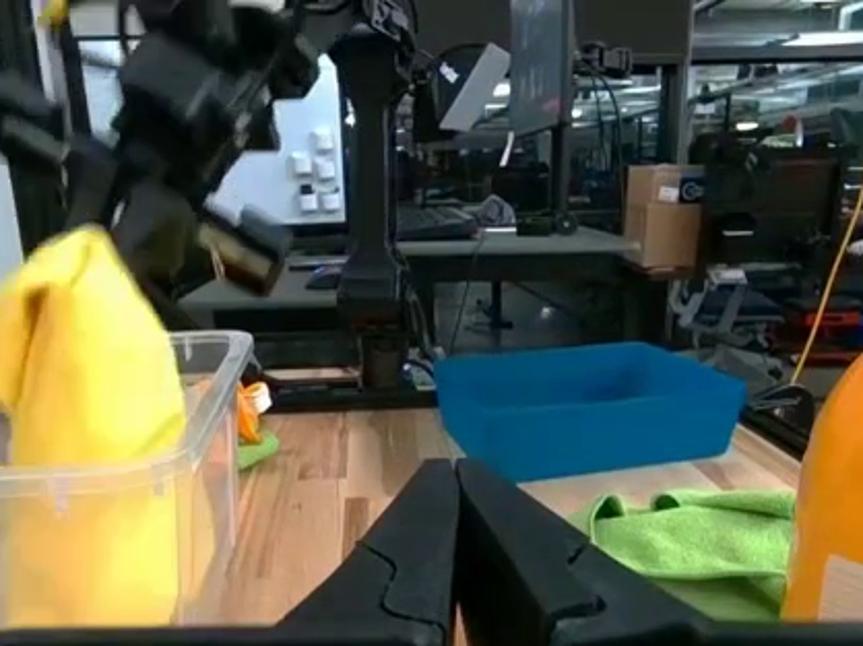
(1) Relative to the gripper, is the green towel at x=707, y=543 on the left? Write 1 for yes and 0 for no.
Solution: 0
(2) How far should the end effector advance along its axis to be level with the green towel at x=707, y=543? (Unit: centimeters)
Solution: ~24.8 centimeters.
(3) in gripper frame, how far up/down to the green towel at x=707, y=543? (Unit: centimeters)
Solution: Down 18.3 centimeters.
